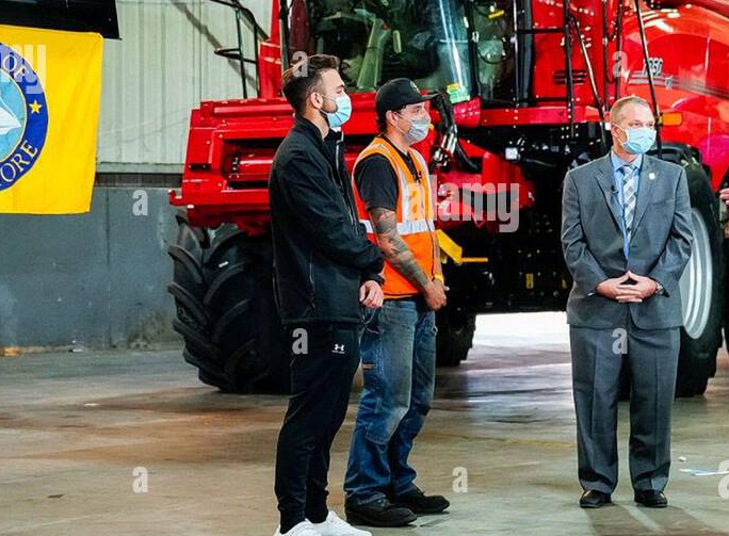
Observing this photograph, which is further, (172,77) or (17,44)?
(172,77)

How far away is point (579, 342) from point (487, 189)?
3572mm

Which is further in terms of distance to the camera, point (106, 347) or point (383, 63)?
point (106, 347)

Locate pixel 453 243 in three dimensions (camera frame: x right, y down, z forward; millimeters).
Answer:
(530, -146, 9891)

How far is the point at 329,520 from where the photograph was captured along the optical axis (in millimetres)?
5880

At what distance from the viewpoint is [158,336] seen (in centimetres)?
1670

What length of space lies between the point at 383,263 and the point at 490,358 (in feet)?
30.7

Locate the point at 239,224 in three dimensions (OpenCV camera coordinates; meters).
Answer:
(-0.79, -0.28, 10.61)

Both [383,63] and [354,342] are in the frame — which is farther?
[383,63]

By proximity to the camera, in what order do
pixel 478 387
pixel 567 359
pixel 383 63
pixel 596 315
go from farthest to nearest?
pixel 567 359, pixel 478 387, pixel 383 63, pixel 596 315

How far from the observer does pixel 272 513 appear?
6.56 meters

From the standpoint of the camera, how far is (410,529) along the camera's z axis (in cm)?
620

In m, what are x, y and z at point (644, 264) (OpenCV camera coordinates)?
(1.14, -0.01, 6.75)

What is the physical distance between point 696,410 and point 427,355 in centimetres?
411

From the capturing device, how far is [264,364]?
11.0 meters

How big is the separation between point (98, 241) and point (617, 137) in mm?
10058

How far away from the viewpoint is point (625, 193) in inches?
270

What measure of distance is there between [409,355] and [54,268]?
10037mm

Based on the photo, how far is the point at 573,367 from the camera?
680cm

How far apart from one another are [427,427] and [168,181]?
321 inches

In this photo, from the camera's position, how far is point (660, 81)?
11.7 metres

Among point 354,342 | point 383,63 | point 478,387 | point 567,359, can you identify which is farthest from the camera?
point 567,359

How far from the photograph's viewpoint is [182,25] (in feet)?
56.1
